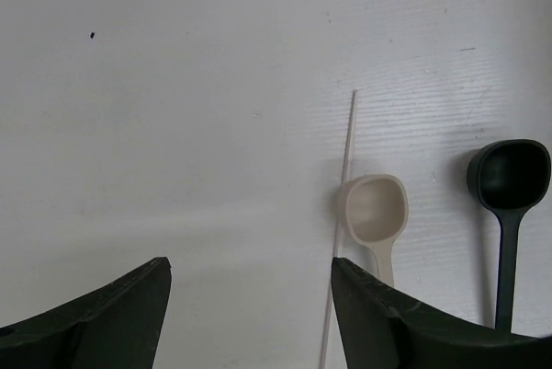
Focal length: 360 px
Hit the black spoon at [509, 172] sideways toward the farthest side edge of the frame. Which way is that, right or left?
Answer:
Left
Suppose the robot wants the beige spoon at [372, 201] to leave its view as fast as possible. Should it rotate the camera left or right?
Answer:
Left
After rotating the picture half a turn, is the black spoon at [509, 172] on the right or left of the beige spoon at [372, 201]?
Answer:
Left
